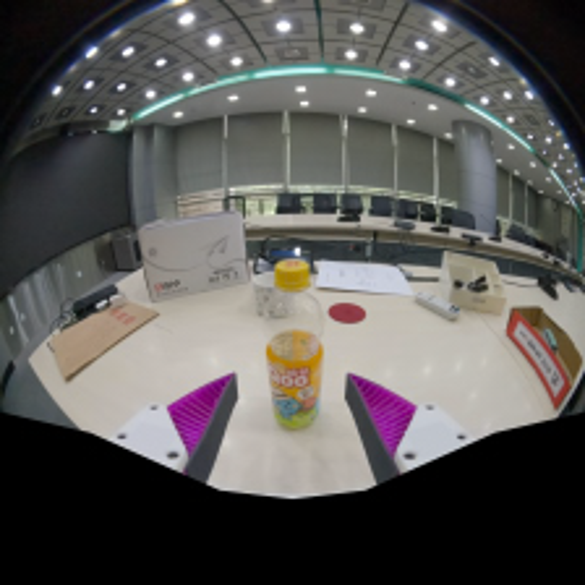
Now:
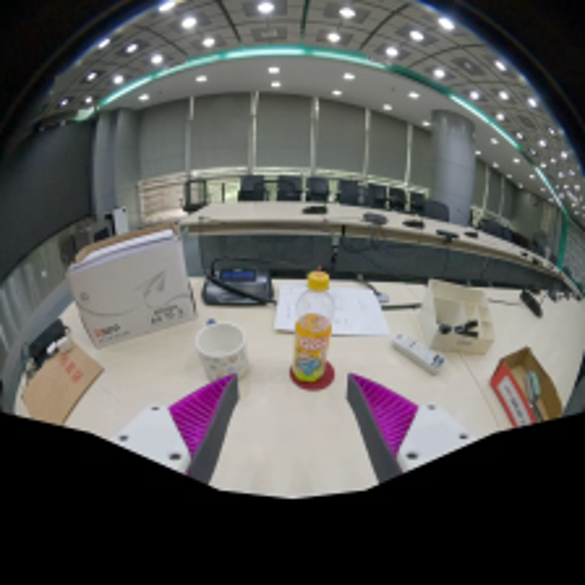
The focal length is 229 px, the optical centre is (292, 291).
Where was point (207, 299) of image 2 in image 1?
[258, 269]
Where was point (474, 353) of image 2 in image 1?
[489, 312]
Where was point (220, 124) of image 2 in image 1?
[255, 142]
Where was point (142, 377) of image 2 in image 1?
[198, 316]
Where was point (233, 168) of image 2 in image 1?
[270, 186]
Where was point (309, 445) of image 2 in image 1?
[344, 357]
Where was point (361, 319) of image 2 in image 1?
[388, 284]
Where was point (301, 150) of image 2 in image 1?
[334, 167]
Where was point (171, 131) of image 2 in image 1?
[207, 149]
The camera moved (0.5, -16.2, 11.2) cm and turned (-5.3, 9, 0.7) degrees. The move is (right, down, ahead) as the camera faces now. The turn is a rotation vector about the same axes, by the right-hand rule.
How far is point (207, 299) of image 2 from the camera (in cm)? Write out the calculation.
In image 1: (258, 269)
Lens distortion: small
Without the rotation = (258, 269) rotated by (5.3, -9, -0.7) degrees = (219, 247)
Parallax in y = 247 - 299 = -52 px
Pixels from centre = 247 - 291 = -44 px
Depth = (focal length * move down - pixels from centre * move ahead) / parallax = (229 * (-16.2) - (-44) * 11.2) / (-52) = (-3709.8 - (-492.8)) / (-52) = -3217 / (-52) = 61.9 cm
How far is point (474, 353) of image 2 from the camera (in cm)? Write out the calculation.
In image 1: (489, 312)
Lens distortion: too large to triangulate
Estimated depth ≈ 45.4 cm
